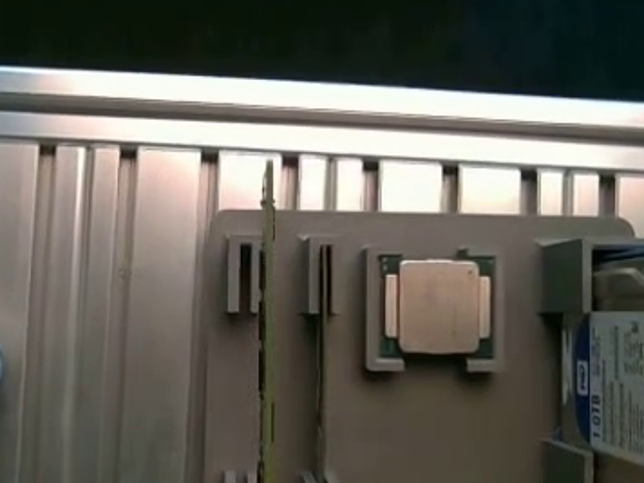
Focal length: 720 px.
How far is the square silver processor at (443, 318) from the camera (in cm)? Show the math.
Real span ≈ 4.3 cm
Edge pixels: (443, 261), (443, 353)
Span in the image = 353 - 261 = 92 px
Distance from the camera = focal length × real span / span in the image = 720 × 4.3 / 92 = 33.7 cm
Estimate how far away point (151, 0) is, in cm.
124.5
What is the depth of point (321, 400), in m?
0.325
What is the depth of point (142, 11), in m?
1.242
